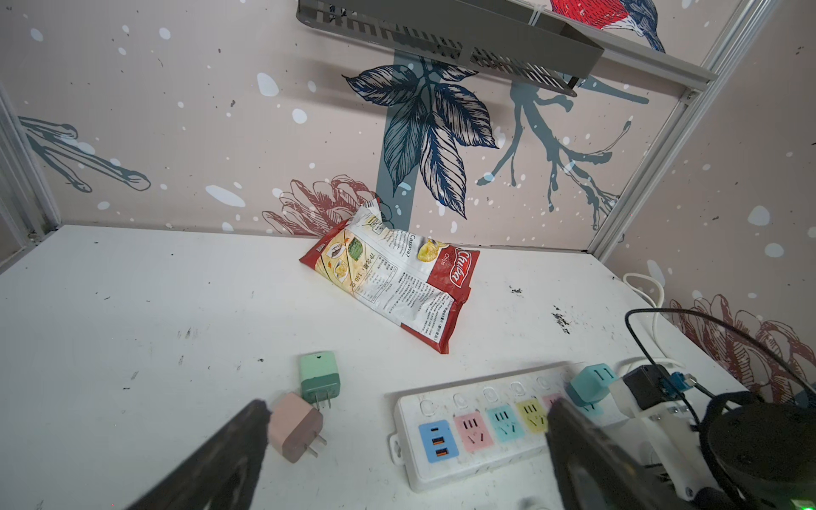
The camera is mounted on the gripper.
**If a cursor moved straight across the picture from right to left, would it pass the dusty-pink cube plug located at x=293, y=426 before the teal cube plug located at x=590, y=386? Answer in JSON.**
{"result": "no"}

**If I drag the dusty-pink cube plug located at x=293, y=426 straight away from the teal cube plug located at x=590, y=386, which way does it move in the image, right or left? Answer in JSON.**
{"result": "left"}

